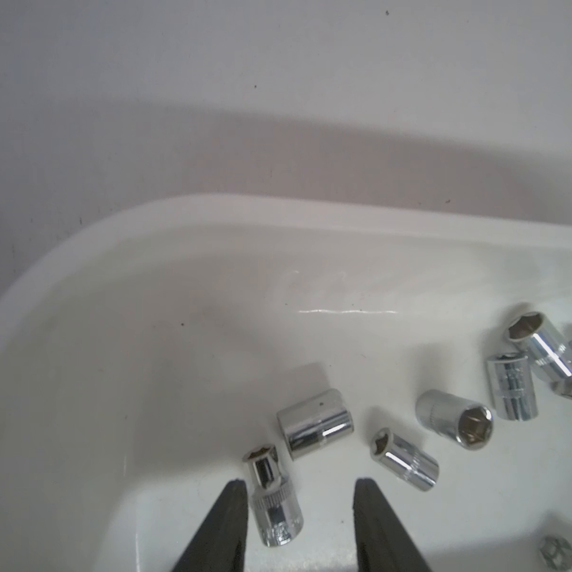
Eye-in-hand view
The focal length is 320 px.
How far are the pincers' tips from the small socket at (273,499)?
0.039 metres.

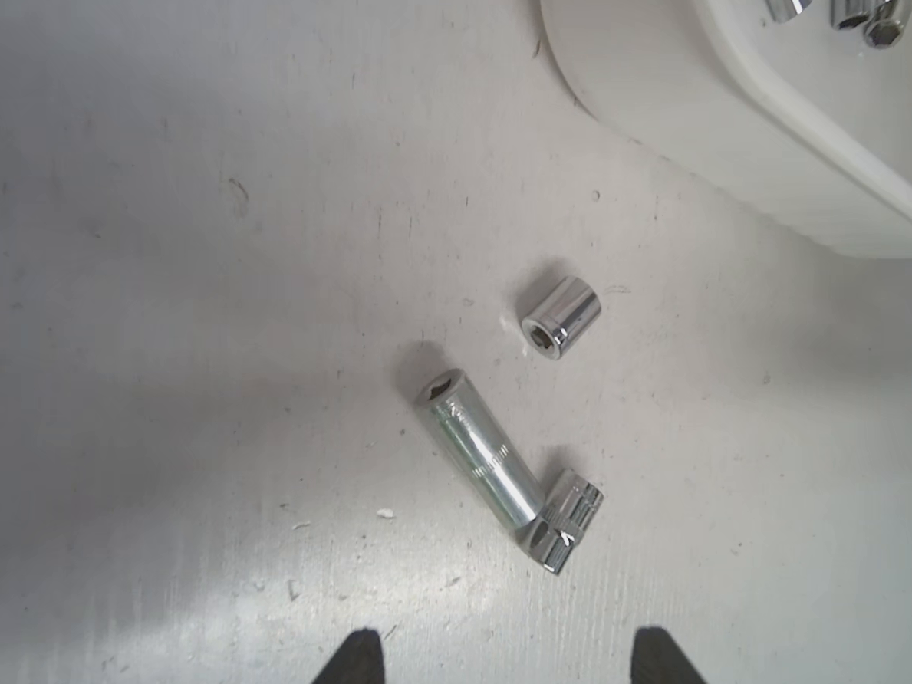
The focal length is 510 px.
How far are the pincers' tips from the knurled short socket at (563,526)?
0.080 metres.

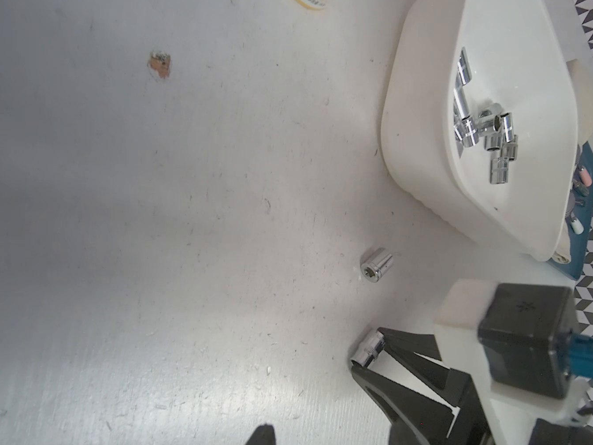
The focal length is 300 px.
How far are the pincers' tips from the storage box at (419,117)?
0.178 metres.

